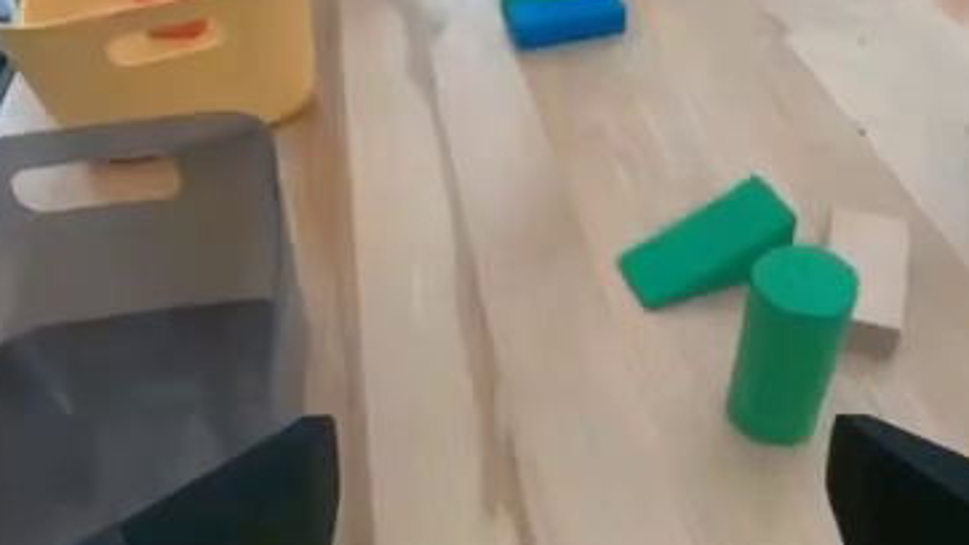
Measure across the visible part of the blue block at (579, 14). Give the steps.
Physical size ≈ 6.3 cm
Opposite edges: (507, 27), (623, 7)
Size in pixels = √((623 - 507)² + (27 - 7)²) = 118 px
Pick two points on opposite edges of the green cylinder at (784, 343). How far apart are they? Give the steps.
Physical size ≈ 2.8 cm
Opposite edges: (739, 335), (836, 354)
Size in pixels = √((836 - 739)² + (354 - 335)²) = 99 px
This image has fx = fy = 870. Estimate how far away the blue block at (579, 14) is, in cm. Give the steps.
Depth = focal length × physical size / size in pixels = 870 × 6.3 / 118 = 46.4 cm
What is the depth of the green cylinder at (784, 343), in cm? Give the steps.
Depth = focal length × physical size / size in pixels = 870 × 2.8 / 99 = 24.6 cm
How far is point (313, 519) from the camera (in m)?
0.093
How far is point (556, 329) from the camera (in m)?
0.319
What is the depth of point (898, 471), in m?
0.090
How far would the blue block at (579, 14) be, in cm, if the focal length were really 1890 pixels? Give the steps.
Depth = focal length × physical size / size in pixels = 1890 × 6.3 / 118 = 100.9 cm
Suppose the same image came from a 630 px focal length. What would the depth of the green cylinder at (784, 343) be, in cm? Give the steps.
Depth = focal length × physical size / size in pixels = 630 × 2.8 / 99 = 17.8 cm
